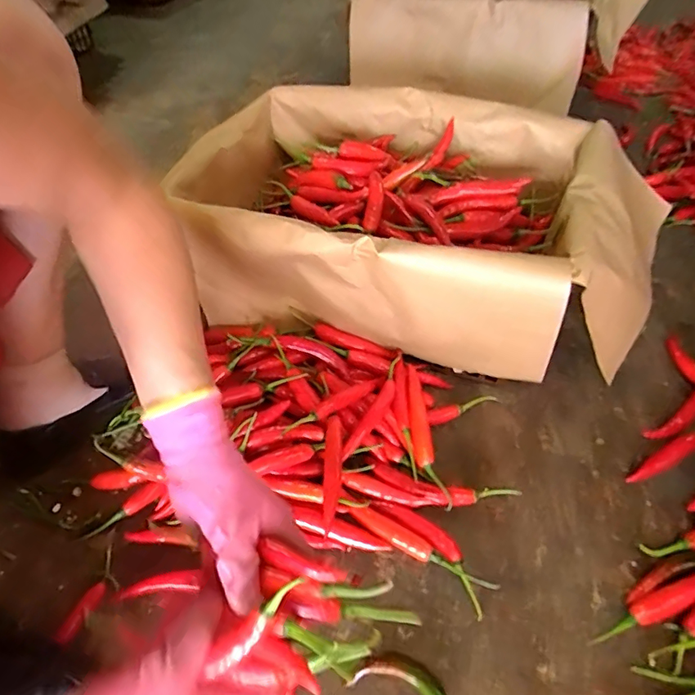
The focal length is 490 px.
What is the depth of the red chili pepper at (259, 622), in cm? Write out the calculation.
Endpoints: (207, 658), (303, 581)
Real size ≈ 7.7 cm
Size in the image = √((303 - 207)² + (658 - 581)²) = 123 px
Depth = focal length × real size / size in the image = 490 × 7.7 / 123 = 30.7 cm
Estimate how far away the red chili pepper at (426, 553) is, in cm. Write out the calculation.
Endpoints: (359, 507), (488, 588)
Real size ≈ 15.2 cm
Size in the image = √((488 - 359)² + (588 - 507)²) = 152 px
Depth = focal length × real size / size in the image = 490 × 15.2 / 152 = 49.0 cm
